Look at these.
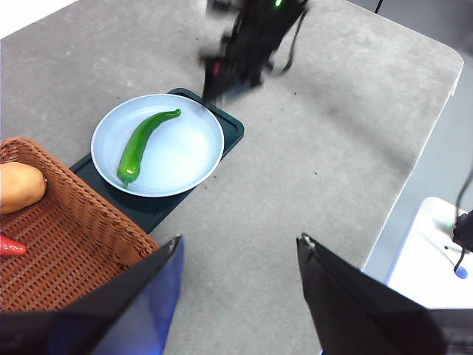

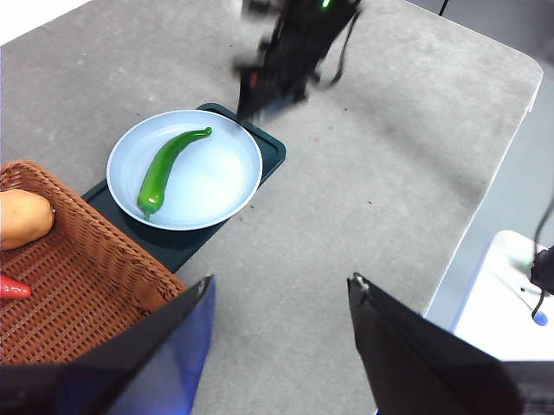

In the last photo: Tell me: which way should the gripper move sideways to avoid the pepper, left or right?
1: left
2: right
2
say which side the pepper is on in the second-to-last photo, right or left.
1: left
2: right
1
